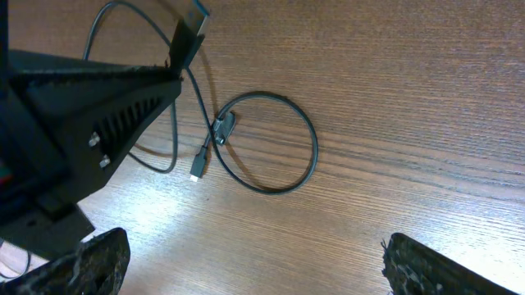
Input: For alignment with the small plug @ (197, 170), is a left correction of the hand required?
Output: Yes.
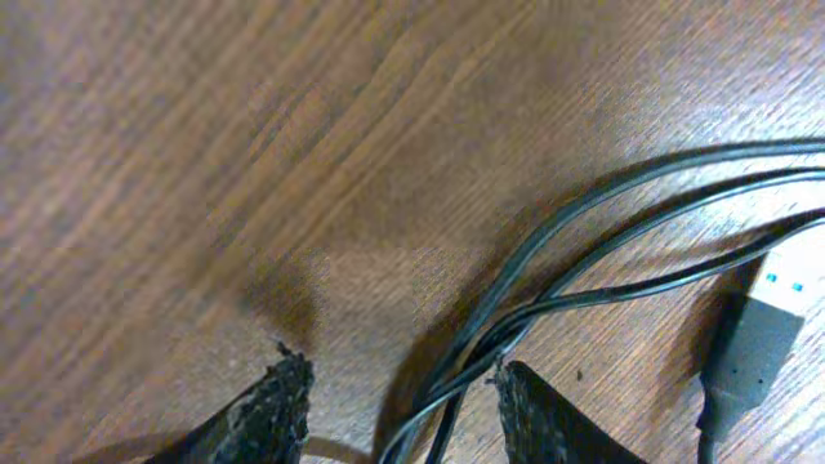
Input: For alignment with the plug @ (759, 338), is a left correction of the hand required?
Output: No.
